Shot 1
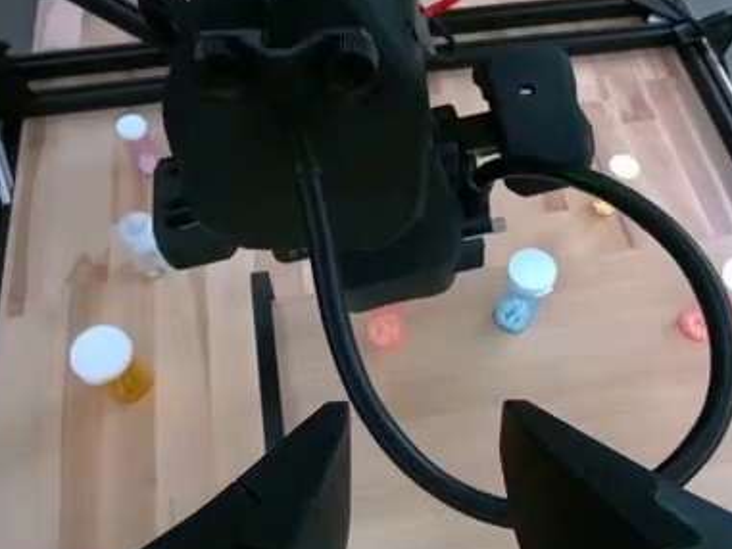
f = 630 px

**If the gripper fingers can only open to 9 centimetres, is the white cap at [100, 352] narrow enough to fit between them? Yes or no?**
yes

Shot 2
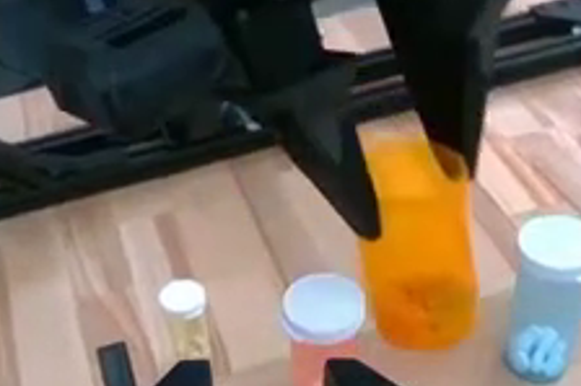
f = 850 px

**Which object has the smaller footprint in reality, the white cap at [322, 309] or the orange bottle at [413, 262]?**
white cap

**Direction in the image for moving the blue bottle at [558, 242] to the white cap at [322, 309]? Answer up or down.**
down

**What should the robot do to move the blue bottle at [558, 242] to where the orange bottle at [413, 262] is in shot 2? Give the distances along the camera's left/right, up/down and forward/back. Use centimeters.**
left by 4.5, down by 0.7, forward by 1.0

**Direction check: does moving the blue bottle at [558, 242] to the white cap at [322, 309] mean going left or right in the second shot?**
left

